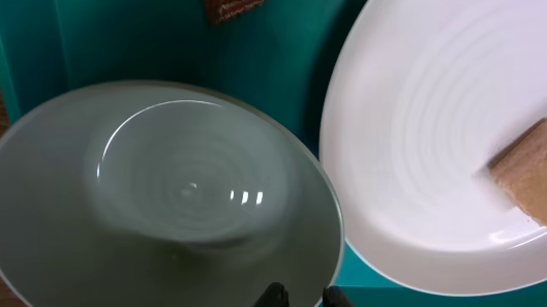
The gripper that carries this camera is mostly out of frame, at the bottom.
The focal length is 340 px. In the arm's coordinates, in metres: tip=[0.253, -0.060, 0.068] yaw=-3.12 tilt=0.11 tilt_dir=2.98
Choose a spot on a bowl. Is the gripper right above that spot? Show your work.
Bowl: at (160, 210)
Spot straight below the gripper: (289, 193)
Gap right in the image: about -0.060 m
Gap up in the image: about -0.012 m
Image right, in the arm's axes = (cos(yaw), sin(yaw)) = (cos(-3.12), sin(-3.12)) = (-1.000, -0.022)
Image up, in the arm's axes = (-sin(yaw), cos(yaw)) = (0.022, -1.000)
Move = gap right * image right + gap up * image up = -0.060 * (-1.000, -0.022) + (-0.012) * (0.022, -1.000) = (0.060, 0.013) m
New position = tip + move = (0.253, -0.060) + (0.060, 0.013) = (0.313, -0.047) m
Distance to move = sqrt(0.060^2 + 0.013^2) = 0.061 m
Lined up (within 0.02 m)? 0.061 >= 0.02, so no
